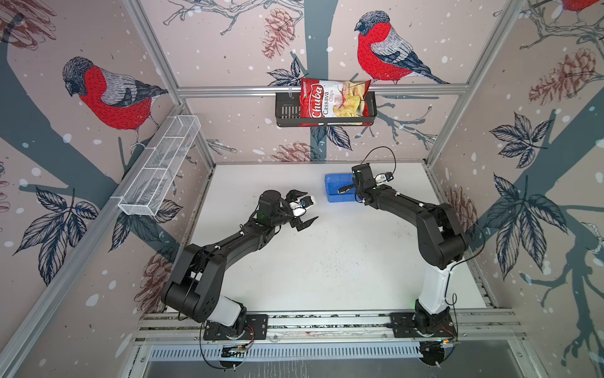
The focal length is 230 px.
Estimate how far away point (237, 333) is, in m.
0.669
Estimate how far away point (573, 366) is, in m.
0.604
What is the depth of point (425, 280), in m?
0.615
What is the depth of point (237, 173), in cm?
121.4
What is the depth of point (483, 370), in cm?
67.6
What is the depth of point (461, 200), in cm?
101.9
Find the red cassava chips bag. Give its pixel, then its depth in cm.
(320, 98), 89.1 cm
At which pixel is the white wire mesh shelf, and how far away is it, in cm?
(149, 189), 72.6 cm
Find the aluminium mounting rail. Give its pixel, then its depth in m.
(284, 327), 0.758 m
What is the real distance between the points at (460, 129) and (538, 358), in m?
0.836
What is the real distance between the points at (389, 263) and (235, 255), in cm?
61.3
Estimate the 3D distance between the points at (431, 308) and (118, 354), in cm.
90.8
